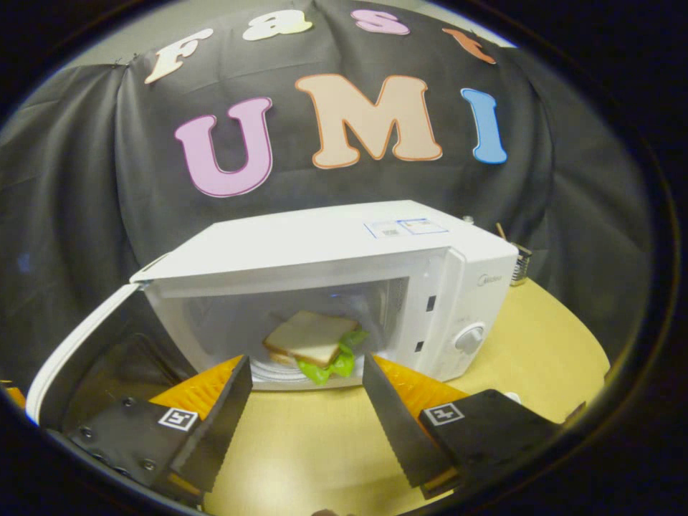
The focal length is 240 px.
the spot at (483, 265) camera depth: 19.3 centimetres.
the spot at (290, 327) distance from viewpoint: 34.2 centimetres.
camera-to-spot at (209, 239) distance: 30.9 centimetres.
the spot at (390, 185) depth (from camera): 57.9 centimetres.
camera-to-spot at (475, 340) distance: 22.0 centimetres.
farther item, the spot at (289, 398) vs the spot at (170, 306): The spot at (289, 398).
